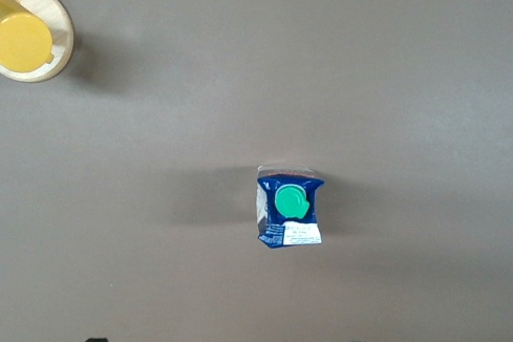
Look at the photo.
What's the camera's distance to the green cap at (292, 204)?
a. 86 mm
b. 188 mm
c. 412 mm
c
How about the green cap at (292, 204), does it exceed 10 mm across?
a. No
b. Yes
b
